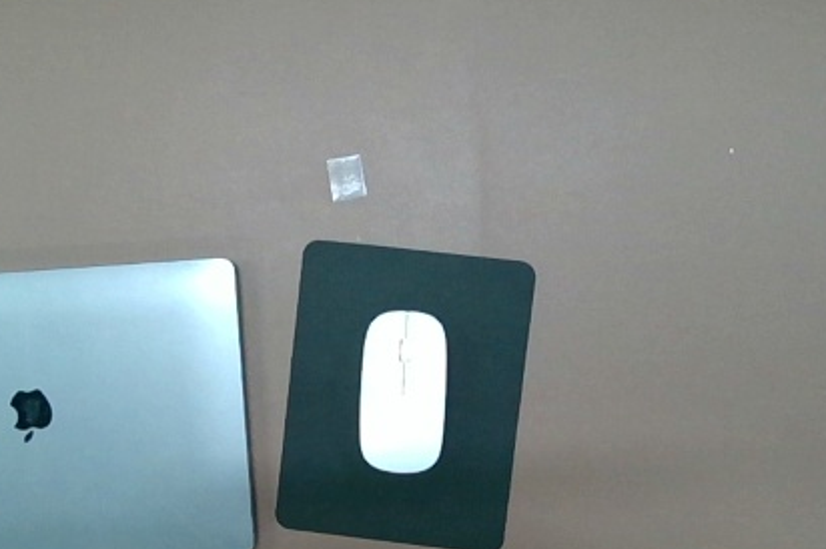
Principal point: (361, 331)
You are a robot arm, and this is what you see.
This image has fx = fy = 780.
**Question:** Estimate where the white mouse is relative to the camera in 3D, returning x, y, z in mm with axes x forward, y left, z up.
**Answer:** (534, -31, -11)

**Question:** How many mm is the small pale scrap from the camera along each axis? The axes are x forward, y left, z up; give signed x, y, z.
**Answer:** (546, 9, 101)

